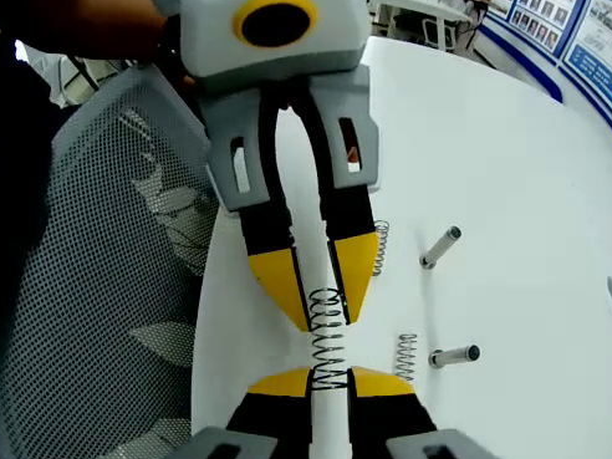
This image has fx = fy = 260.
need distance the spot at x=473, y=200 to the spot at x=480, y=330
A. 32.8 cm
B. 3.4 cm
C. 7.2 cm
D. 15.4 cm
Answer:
D. 15.4 cm
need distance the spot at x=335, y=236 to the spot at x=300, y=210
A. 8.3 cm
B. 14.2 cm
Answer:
B. 14.2 cm
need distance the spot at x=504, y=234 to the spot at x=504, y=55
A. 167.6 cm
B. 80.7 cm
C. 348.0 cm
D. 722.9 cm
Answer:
C. 348.0 cm
